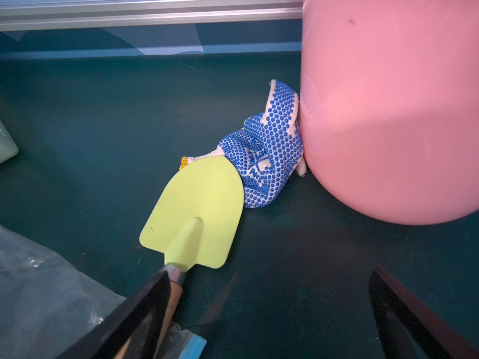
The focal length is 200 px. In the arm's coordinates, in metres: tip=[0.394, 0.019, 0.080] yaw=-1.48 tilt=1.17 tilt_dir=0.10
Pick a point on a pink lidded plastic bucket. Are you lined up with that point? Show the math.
Pink lidded plastic bucket: at (409, 108)
Spot straight below the gripper: (270, 311)
Offset right in the image ≈ 0.070 m
Offset up in the image ≈ 0.065 m
Image right, in the arm's axes = (cos(yaw), sin(yaw)) = (cos(-1.48), sin(-1.48)) = (0.091, -0.996)
Image up, in the arm's axes = (-sin(yaw), cos(yaw)) = (0.996, 0.091)
Move = offset right × image right + offset up × image up = 0.070 × (0.091, -0.996) + 0.065 × (0.996, 0.091) = (0.071, -0.064) m
Target = tip + move = (0.394, 0.019) + (0.071, -0.064) = (0.465, -0.045) m
Distance to move = √(0.071² + (-0.064)²) = 0.096 m
Lined up (within 0.02 m)? 0.096 ≥ 0.02, so no
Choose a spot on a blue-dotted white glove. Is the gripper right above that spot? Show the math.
Blue-dotted white glove: at (265, 149)
Spot straight below the gripper: (270, 311)
Offset right in the image ≈ -0.002 m
Offset up in the image ≈ 0.111 m
Image right, in the arm's axes = (cos(yaw), sin(yaw)) = (cos(-1.48), sin(-1.48)) = (0.091, -0.996)
Image up, in the arm's axes = (-sin(yaw), cos(yaw)) = (0.996, 0.091)
Move = offset right × image right + offset up × image up = -0.002 × (0.091, -0.996) + 0.111 × (0.996, 0.091) = (0.110, 0.012) m
Target = tip + move = (0.394, 0.019) + (0.110, 0.012) = (0.504, 0.031) m
Distance to move = √(0.110² + 0.012²) = 0.111 m
Lined up (within 0.02 m)? 0.111 ≥ 0.02, so no
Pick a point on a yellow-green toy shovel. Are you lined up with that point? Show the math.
Yellow-green toy shovel: at (194, 214)
Spot straight below the gripper: (270, 311)
Offset right in the image ≈ -0.064 m
Offset up in the image ≈ 0.063 m
Image right, in the arm's axes = (cos(yaw), sin(yaw)) = (cos(-1.48), sin(-1.48)) = (0.091, -0.996)
Image up, in the arm's axes = (-sin(yaw), cos(yaw)) = (0.996, 0.091)
Move = offset right × image right + offset up × image up = -0.064 × (0.091, -0.996) + 0.063 × (0.996, 0.091) = (0.057, 0.069) m
Target = tip + move = (0.394, 0.019) + (0.057, 0.069) = (0.451, 0.088) m
Distance to move = √(0.057² + 0.069²) = 0.089 m
Lined up (within 0.02 m)? 0.089 ≥ 0.02, so no
